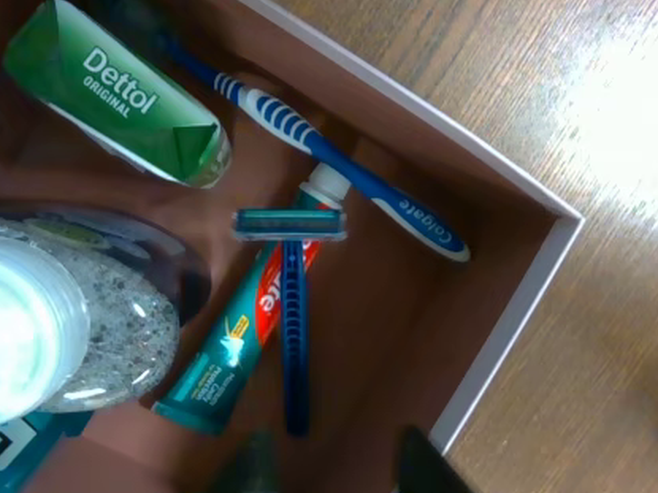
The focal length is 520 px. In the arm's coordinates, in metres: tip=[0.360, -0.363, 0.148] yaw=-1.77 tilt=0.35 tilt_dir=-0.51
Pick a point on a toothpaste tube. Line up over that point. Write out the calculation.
Toothpaste tube: pixel (198, 403)
Where the gripper would land: (302, 306)
Error right in the image ≈ -0.047 m
Error up in the image ≈ -0.045 m
Image right, in the arm's axes = (cos(yaw), sin(yaw)) = (cos(-1.77), sin(-1.77)) = (-0.198, -0.980)
Image up, in the arm's axes = (-sin(yaw), cos(yaw)) = (0.980, -0.198)
Move = error right × image right + error up × image up = -0.047 × (-0.198, -0.980) + (-0.045) × (0.980, -0.198) = (-0.035, 0.055) m
New position = tip + move = (0.360, -0.363) + (-0.035, 0.055) = (0.325, -0.308) m
Distance to move = √((-0.035)² + 0.055²) = 0.065 m
Already lined up (within 0.02 m)? 0.065 ≥ 0.02, so no
